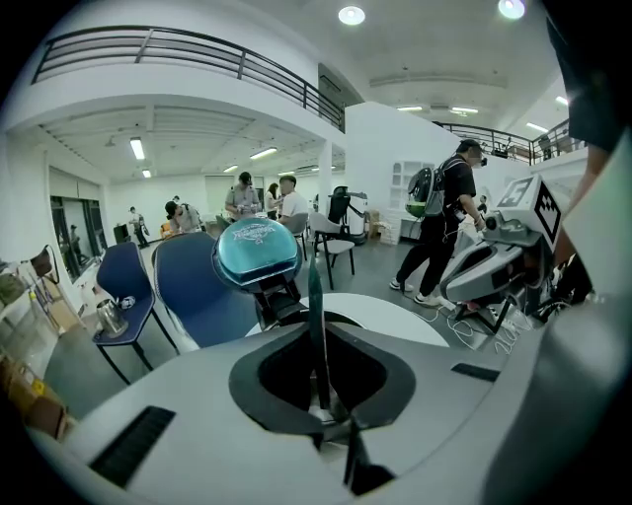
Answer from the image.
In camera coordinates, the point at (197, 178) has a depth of 4.8 m.
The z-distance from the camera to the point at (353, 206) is 3.1 m.
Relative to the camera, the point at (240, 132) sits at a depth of 2.9 m.
